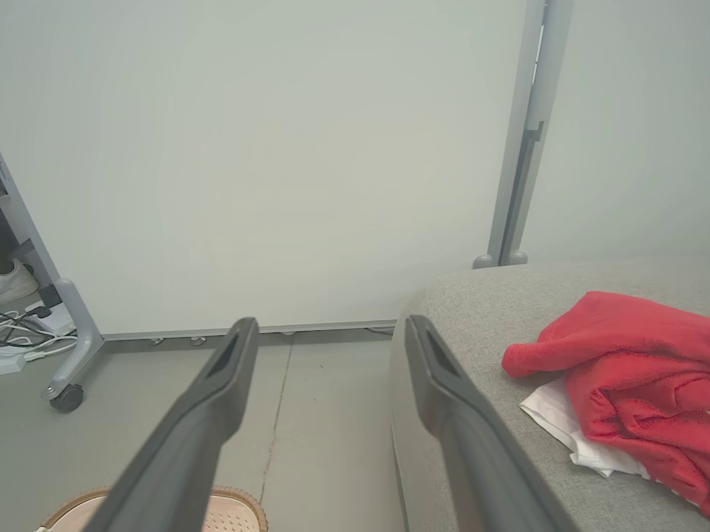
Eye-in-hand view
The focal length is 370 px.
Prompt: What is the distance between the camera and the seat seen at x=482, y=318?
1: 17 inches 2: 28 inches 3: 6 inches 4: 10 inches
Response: 1: 17 inches

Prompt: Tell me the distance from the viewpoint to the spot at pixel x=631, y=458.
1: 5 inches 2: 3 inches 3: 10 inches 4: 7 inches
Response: 3: 10 inches

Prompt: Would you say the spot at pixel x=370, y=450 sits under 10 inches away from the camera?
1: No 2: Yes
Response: 1: No

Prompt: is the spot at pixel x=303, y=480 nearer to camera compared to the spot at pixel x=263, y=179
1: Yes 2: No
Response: 1: Yes

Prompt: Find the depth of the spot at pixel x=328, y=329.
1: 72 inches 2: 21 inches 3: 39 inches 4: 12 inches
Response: 3: 39 inches

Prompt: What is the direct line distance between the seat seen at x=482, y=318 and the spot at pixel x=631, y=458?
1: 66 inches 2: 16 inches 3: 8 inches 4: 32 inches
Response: 3: 8 inches

